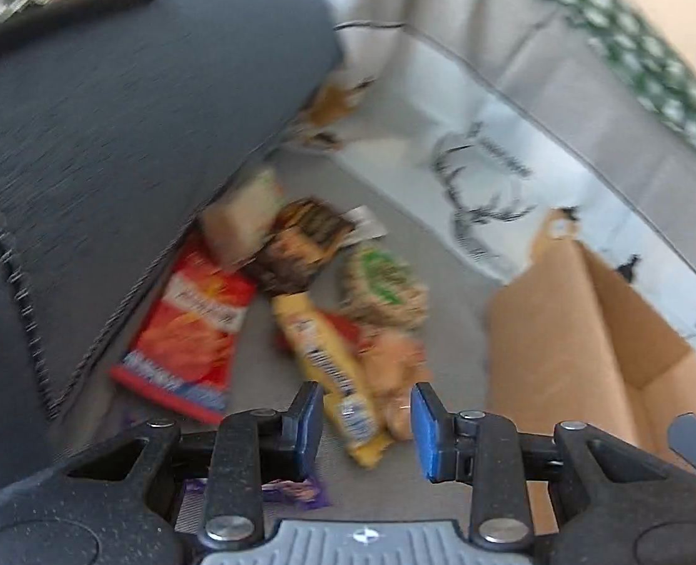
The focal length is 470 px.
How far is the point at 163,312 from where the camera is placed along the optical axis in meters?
0.262

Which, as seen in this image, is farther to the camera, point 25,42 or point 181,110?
point 181,110

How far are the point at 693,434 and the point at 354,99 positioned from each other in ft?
1.777

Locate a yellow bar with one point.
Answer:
[327, 370]

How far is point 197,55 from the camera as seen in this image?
0.206 metres

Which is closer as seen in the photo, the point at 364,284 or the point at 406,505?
the point at 406,505

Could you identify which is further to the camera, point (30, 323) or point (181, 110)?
point (181, 110)

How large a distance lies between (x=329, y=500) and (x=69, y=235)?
0.205m

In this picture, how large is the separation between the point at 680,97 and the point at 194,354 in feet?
2.595

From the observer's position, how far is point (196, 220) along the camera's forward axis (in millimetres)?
312

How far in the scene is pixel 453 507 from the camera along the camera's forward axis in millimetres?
303

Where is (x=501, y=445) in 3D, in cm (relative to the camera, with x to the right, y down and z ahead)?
(3.1, 3.3, 8.6)

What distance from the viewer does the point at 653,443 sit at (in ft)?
1.542

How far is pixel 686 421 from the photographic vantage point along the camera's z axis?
6.44 inches

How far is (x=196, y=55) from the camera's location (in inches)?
8.04

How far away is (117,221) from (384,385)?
19.0cm

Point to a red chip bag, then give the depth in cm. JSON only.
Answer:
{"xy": [188, 325], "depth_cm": 26.8}

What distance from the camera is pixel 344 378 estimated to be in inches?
11.17

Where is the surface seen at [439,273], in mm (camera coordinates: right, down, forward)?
(100, -10, 503)
